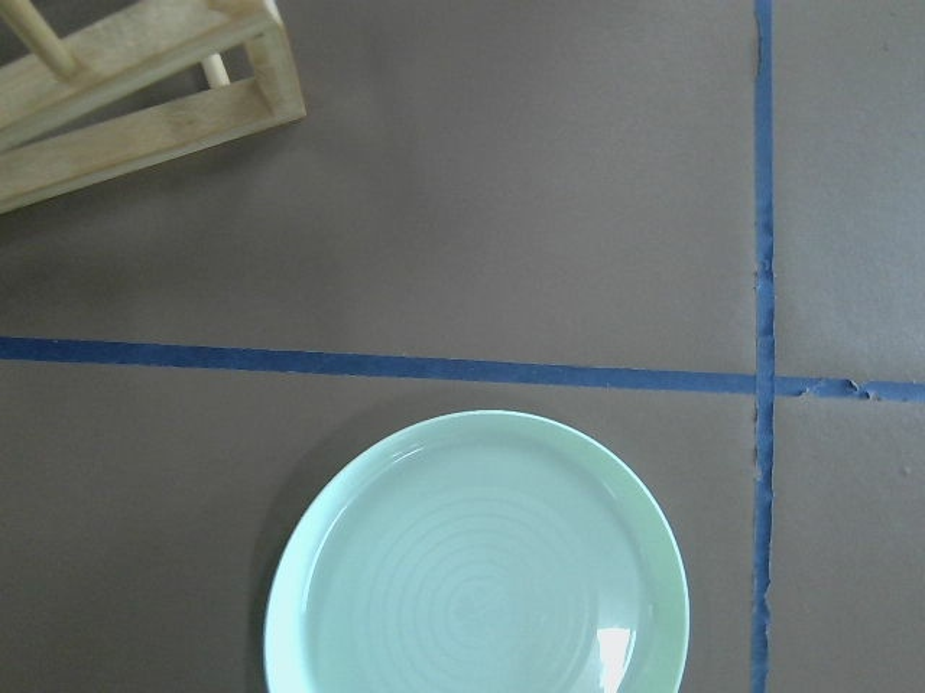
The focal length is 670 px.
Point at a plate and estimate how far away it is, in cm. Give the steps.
Location: (486, 555)
Edge pixels: (284, 552), (678, 552)
Apparent size = 678 - 284 = 394 px
True size ≈ 18.1 cm
Depth = focal length · true size / apparent size = 670 · 18.1 / 394 = 30.8 cm
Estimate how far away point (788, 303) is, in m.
0.35
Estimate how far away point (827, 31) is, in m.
0.36
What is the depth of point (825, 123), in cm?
35.8
